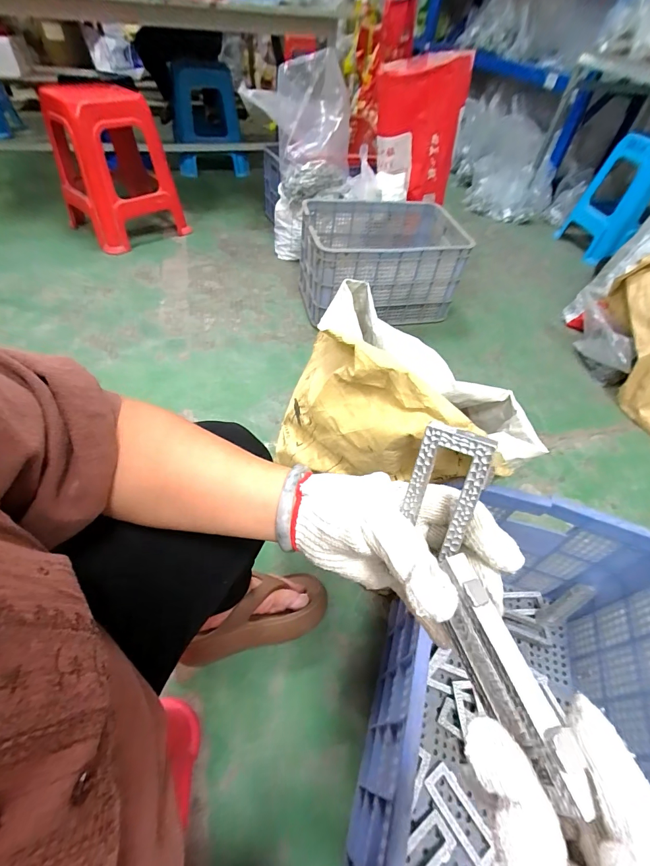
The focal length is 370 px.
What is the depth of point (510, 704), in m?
0.187
